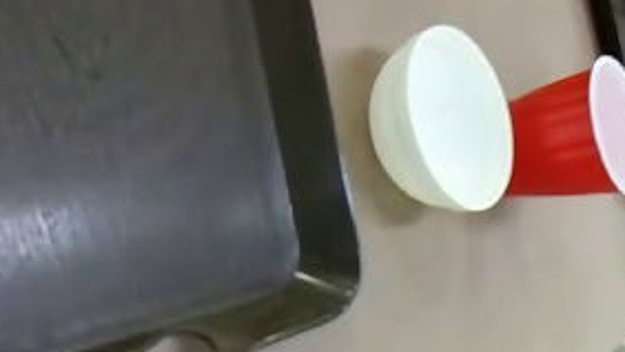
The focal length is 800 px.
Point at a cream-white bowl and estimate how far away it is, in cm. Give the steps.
Position in the image: (439, 118)
Opposite edges: (417, 33), (462, 211)
Apparent size = √((462 - 417)² + (211 - 33)²) = 184 px
Real size ≈ 10.7 cm
Depth = focal length × real size / apparent size = 800 × 10.7 / 184 = 46.5 cm
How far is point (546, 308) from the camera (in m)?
0.64
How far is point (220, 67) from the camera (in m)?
0.40
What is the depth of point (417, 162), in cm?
44.7
